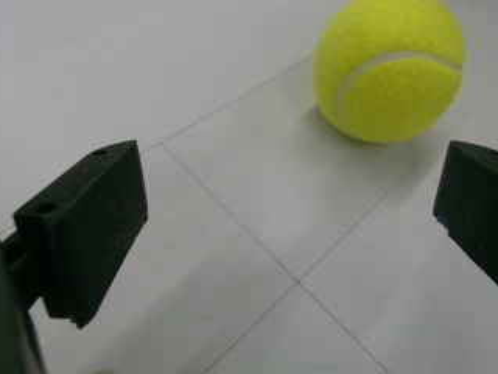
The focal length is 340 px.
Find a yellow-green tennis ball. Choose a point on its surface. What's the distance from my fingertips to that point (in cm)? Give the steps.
Where the fingertips would meet: pixel (284, 172), depth ≈ 10.8 cm
Yellow-green tennis ball: pixel (389, 52), depth ≈ 12.6 cm
Forward = object depth - fingertip depth = 12.6 - 10.8 = 1.8 cm
Right of the fingertips ≈ 4.1 cm
Down from the fingertips ≈ -4.6 cm
Total distance = √(forward² + right² + down²) = √(1.8² + 4.1² + (-4.6)²) = 6.4 cm
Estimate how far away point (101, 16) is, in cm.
22.1
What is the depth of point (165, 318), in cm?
11.8
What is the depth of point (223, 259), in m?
0.13
